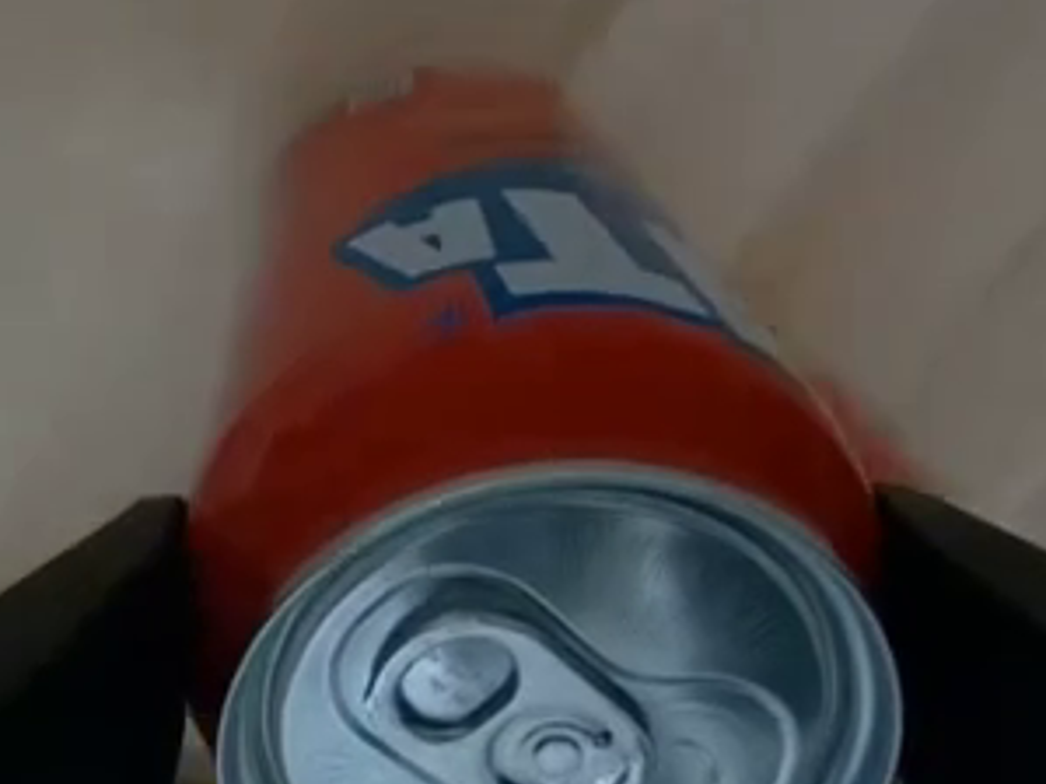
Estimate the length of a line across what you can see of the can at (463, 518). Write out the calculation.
Actual span ≈ 5.7 cm
Edges: (194, 518), (872, 518)
Apparent span = 872 − 194 = 678 px
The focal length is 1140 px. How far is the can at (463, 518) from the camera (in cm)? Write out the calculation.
Depth = focal length × actual span / apparent span = 1140 × 5.7 / 678 = 9.6 cm
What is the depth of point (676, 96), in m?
0.196
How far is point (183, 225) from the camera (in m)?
0.199
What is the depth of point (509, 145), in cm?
15.1
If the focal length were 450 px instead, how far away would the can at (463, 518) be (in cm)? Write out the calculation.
Depth = focal length × actual span / apparent span = 450 × 5.7 / 678 = 3.8 cm
